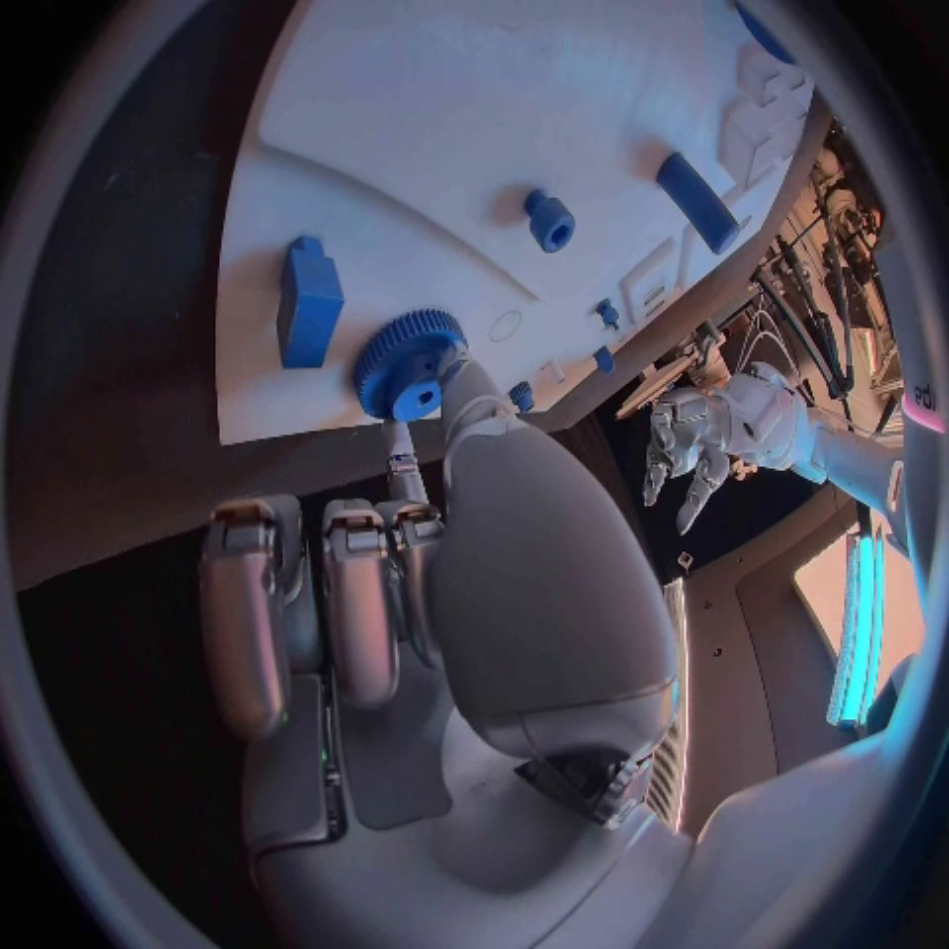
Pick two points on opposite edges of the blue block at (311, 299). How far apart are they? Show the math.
Actual size ≈ 3.0 cm
Edges: (303, 368), (318, 240)
Apparent size = sqrt((318 - 303)^2 + (368 - 240)^2) = 129 px
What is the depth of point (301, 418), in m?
0.120
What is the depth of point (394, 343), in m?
0.102
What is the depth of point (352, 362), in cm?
11.1
